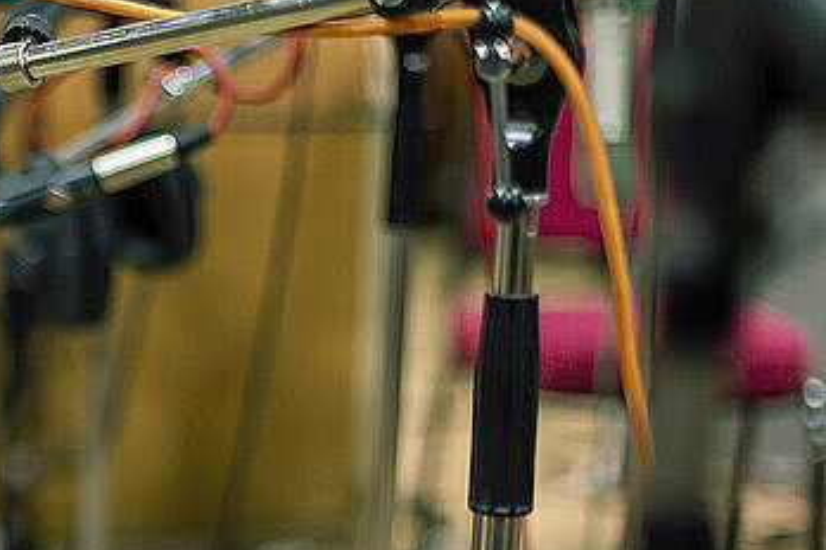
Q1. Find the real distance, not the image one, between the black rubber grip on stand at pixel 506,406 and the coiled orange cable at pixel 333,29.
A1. 0.21 meters

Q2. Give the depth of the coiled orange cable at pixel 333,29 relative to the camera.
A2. 1.23 meters

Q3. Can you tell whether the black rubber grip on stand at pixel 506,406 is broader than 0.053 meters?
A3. no

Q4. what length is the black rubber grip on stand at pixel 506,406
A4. 0.11 meters

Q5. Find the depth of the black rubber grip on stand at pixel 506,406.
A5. 1.23 meters

